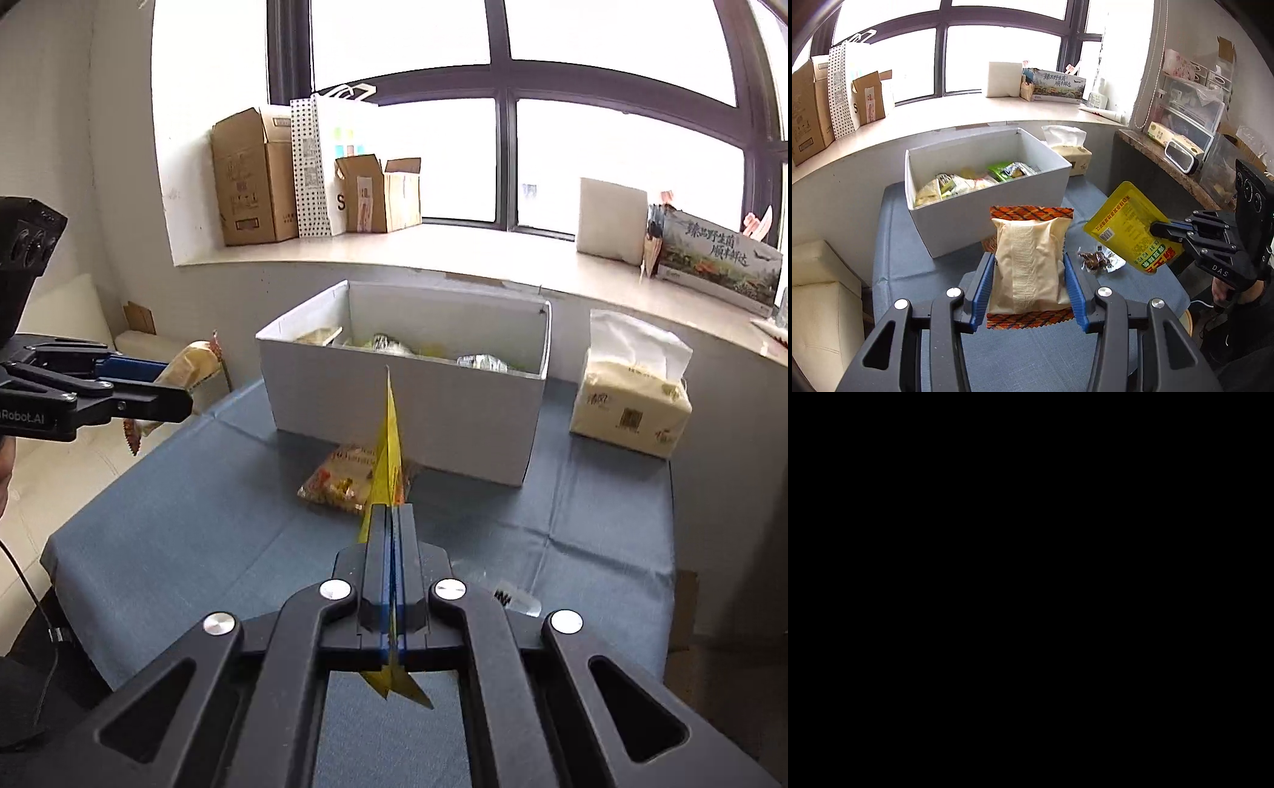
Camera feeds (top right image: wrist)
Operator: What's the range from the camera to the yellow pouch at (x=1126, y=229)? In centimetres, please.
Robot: 19.6
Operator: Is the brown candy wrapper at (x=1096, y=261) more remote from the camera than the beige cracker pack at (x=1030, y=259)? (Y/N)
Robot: Y.
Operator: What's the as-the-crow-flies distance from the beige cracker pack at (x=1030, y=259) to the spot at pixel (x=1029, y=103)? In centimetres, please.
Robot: 74.5
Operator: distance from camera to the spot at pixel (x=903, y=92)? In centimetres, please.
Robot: 64.1
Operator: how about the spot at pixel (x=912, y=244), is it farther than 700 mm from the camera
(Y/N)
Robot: N.
